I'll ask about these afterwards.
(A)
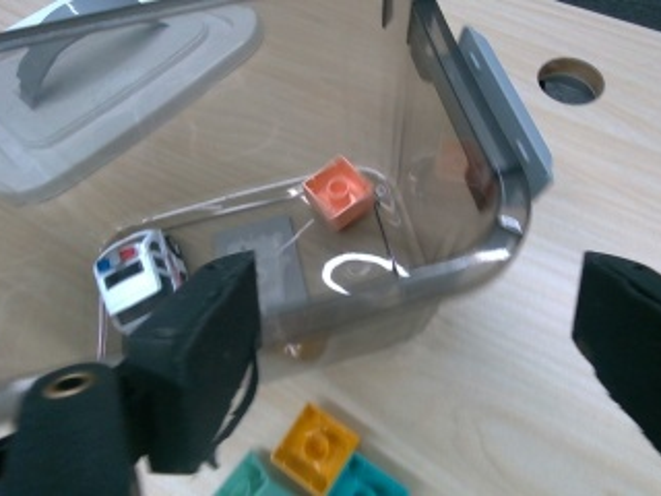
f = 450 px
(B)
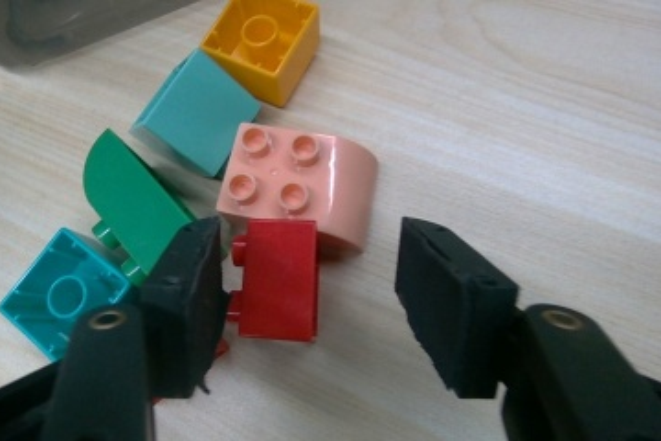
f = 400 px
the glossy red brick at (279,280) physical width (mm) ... 18
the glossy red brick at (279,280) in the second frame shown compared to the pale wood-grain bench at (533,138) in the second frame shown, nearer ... glossy red brick
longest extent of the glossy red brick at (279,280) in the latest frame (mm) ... 27
